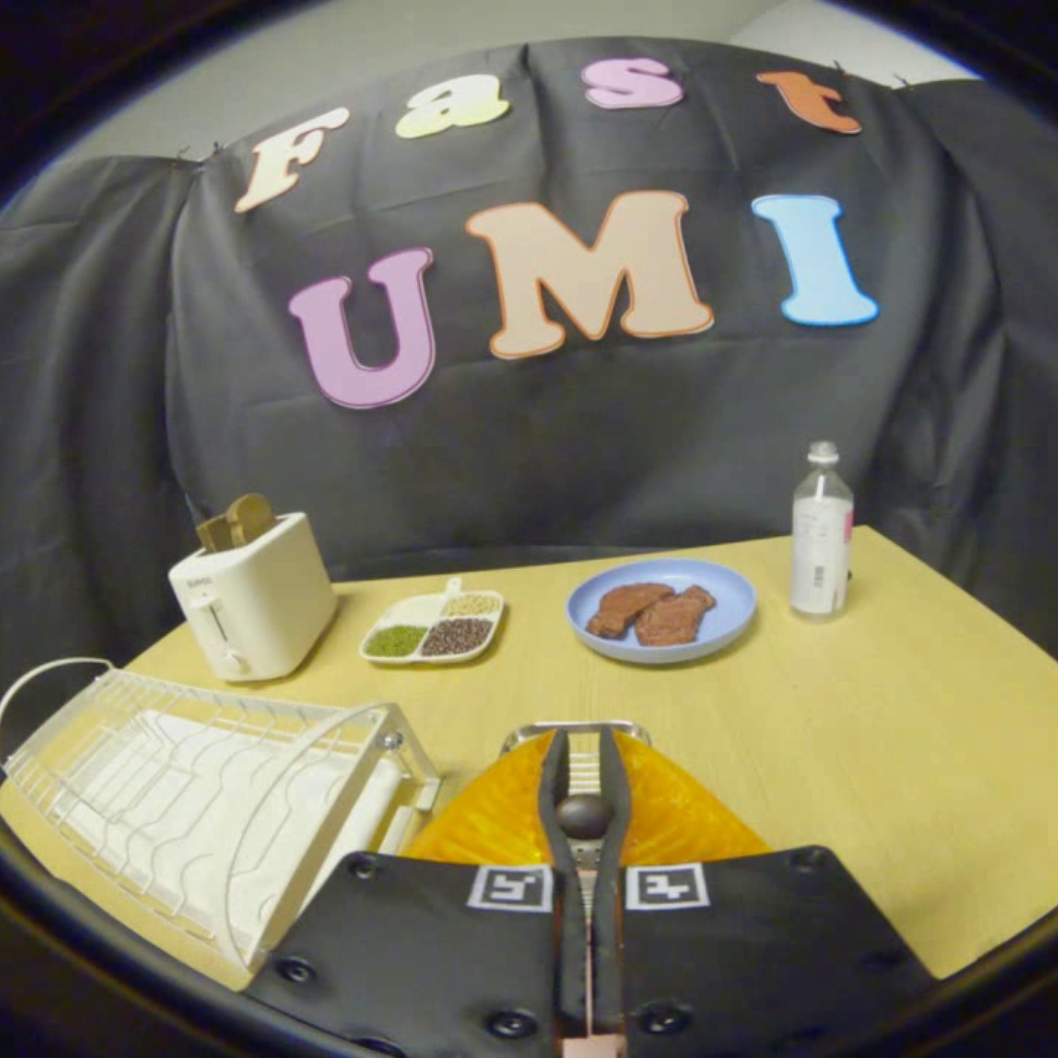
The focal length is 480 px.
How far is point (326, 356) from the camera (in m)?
0.741
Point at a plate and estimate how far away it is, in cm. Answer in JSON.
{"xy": [659, 570], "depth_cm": 59.2}
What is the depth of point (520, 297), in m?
0.697
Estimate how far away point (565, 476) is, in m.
0.809
